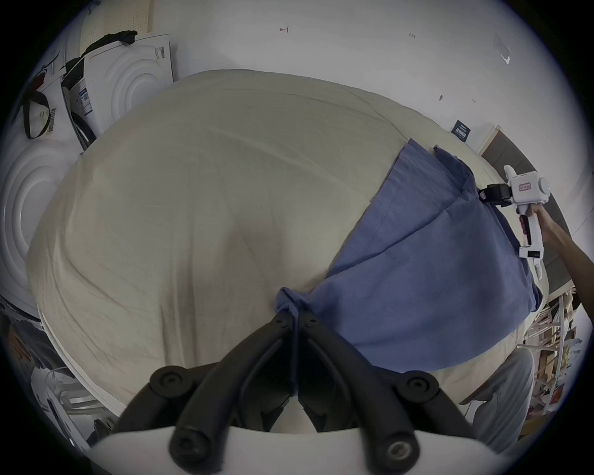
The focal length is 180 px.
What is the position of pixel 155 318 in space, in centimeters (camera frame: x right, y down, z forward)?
(-10.8, 6.1, 9.6)

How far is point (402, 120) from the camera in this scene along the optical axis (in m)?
0.419

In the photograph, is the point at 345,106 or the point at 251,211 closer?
the point at 251,211

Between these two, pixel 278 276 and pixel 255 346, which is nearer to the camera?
pixel 255 346

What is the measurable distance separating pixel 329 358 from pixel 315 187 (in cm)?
15.6

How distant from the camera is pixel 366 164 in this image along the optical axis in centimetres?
21.6

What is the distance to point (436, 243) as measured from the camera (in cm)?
16.4

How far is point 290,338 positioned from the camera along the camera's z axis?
0.085 metres

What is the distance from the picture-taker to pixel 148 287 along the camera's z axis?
105mm

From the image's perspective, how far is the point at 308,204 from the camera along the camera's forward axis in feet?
0.541

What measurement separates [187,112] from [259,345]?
0.418 metres

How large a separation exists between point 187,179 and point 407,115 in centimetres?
78.1

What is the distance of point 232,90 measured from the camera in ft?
1.101

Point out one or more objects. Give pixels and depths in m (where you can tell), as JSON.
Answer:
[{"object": "trouser leg", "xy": [501, 401]}, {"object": "shirt", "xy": [433, 272], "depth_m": 0.148}]

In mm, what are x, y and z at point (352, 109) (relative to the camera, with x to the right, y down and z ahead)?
(139, -323, 347)

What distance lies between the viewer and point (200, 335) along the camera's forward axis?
0.098 m

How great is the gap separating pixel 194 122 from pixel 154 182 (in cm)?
15.5
